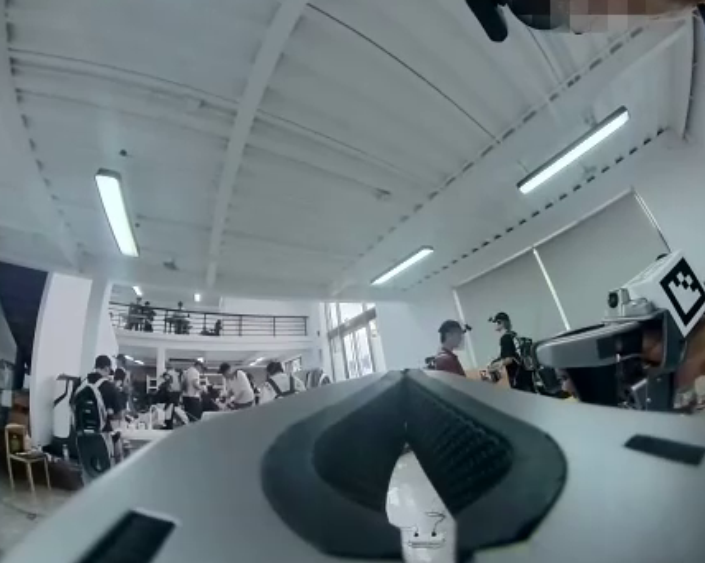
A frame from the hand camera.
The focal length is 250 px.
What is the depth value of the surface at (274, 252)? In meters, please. roughly 3.14 metres
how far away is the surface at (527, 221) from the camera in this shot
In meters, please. roughly 3.07 metres
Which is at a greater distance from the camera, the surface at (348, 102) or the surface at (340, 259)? the surface at (340, 259)
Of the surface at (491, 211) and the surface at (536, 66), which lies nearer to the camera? the surface at (536, 66)
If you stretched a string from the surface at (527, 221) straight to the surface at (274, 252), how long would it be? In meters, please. roughly 3.64 metres
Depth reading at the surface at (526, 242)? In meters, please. roughly 3.12 metres
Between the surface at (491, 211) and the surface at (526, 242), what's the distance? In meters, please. roughly 0.99 metres
